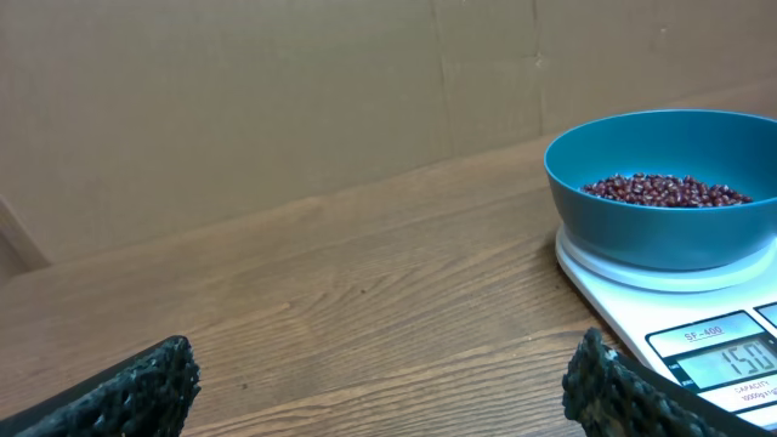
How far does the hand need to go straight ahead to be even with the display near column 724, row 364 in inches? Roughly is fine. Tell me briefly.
4 in more.
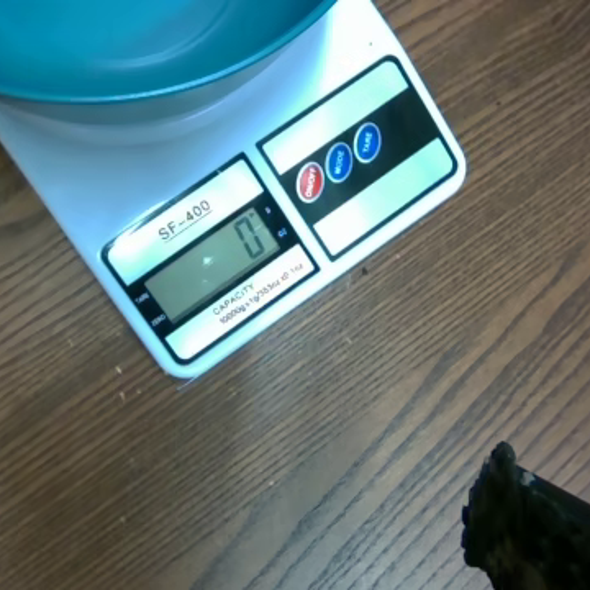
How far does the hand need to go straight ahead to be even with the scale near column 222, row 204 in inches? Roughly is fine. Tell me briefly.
5 in more.
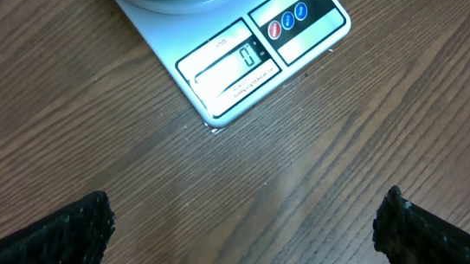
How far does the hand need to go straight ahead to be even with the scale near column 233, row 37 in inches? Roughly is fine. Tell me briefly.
6 in more.
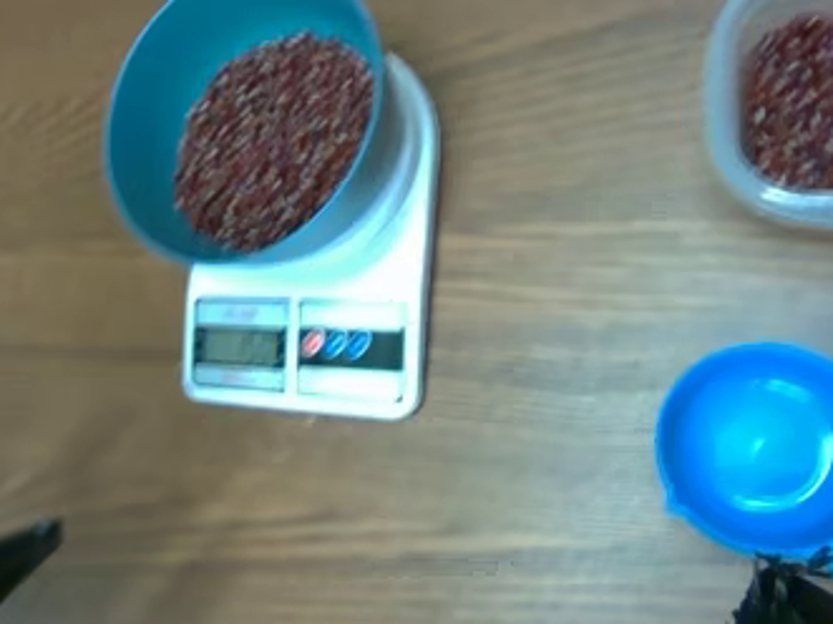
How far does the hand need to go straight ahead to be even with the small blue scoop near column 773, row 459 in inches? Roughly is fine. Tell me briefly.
9 in more.
